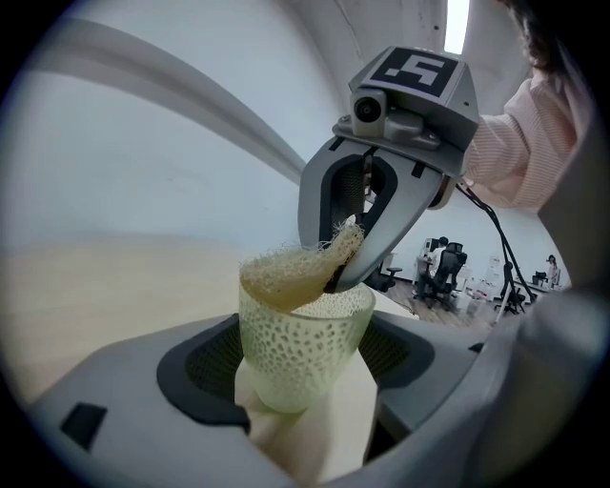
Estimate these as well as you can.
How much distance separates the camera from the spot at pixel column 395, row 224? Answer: 80 millimeters
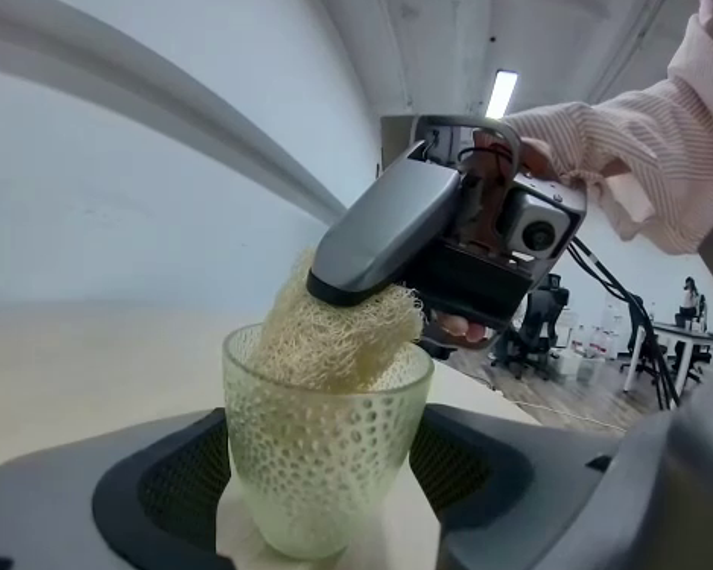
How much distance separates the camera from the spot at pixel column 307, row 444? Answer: 69 millimeters
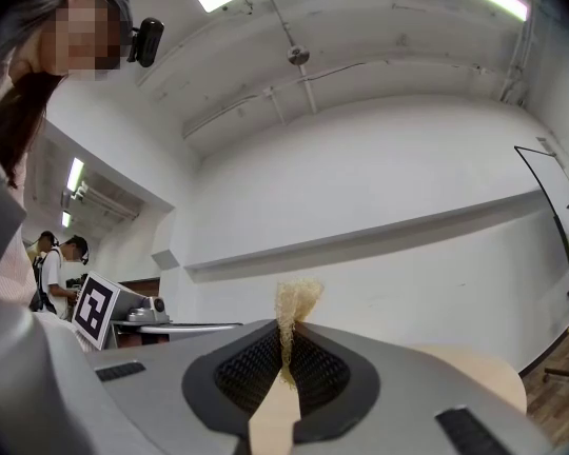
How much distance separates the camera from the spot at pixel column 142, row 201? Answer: 2539 millimeters
